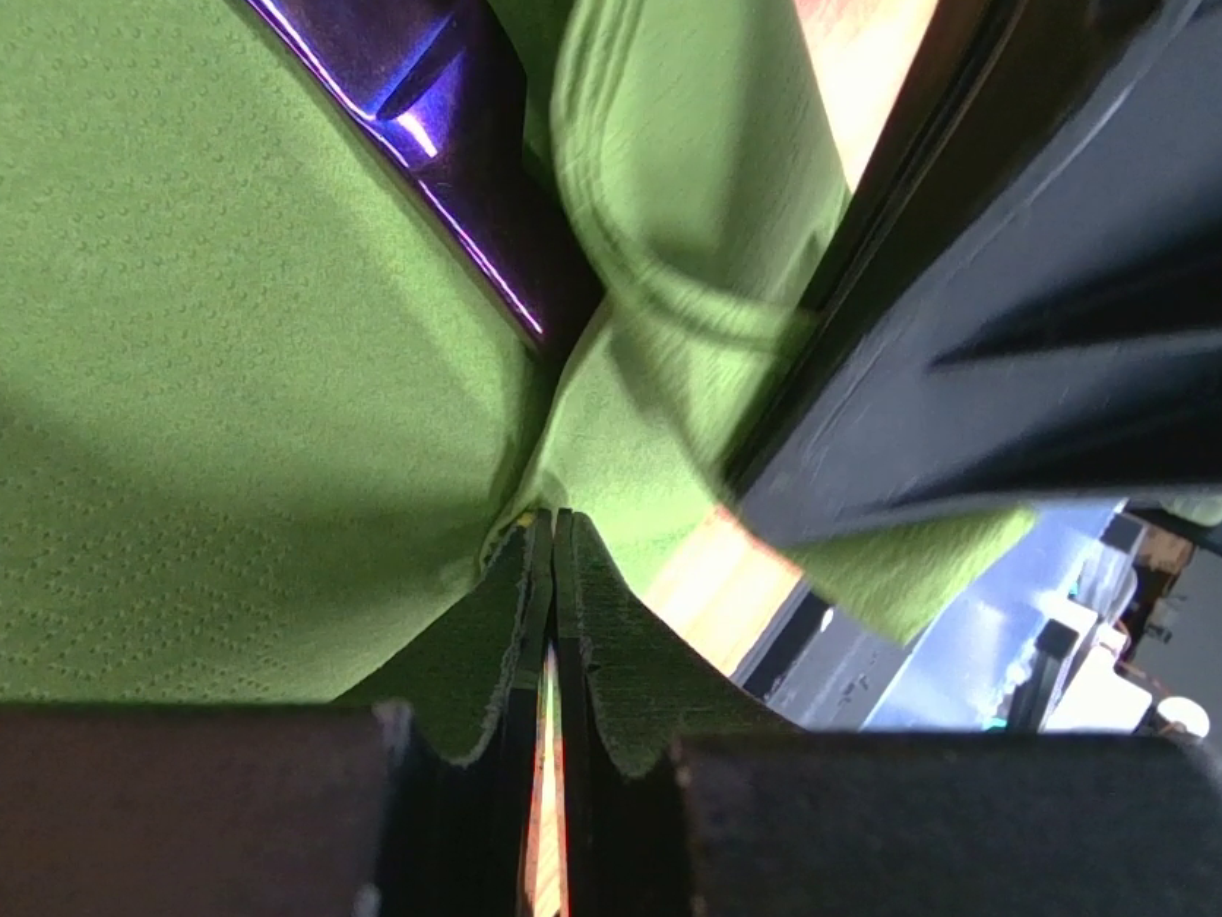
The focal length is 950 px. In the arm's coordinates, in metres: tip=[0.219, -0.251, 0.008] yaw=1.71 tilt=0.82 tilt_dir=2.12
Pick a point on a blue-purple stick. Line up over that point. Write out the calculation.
Blue-purple stick: at (376, 54)
Where the gripper would land: (544, 530)
Error right in the image ≈ -0.026 m
Error up in the image ≈ 0.076 m
Image right, in the arm's axes = (cos(yaw), sin(yaw)) = (cos(1.71), sin(1.71)) = (-0.139, 0.990)
Image up, in the arm's axes = (-sin(yaw), cos(yaw)) = (-0.990, -0.139)
Move = error right × image right + error up × image up = -0.026 × (-0.139, 0.990) + 0.076 × (-0.990, -0.139) = (-0.072, -0.036) m
Target = tip + move = (0.219, -0.251) + (-0.072, -0.036) = (0.147, -0.287) m
Length of the move = √((-0.072)² + (-0.036)²) = 0.080 m
Lined up to begin with (within 0.02 m)? 0.080 ≥ 0.02, so no
